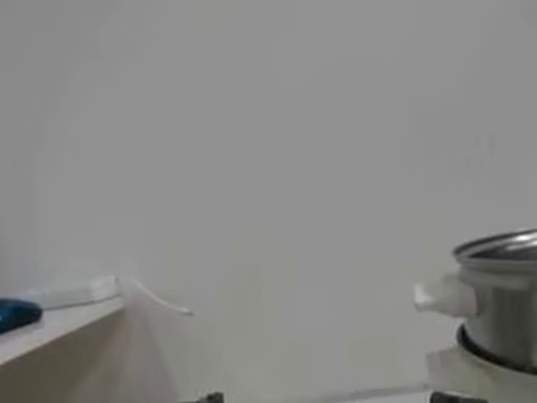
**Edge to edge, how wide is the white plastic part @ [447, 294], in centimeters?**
Roughly 3.0 centimeters

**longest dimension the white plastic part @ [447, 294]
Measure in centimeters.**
Roughly 4.5 centimeters

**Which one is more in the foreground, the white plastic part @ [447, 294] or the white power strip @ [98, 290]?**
The white plastic part

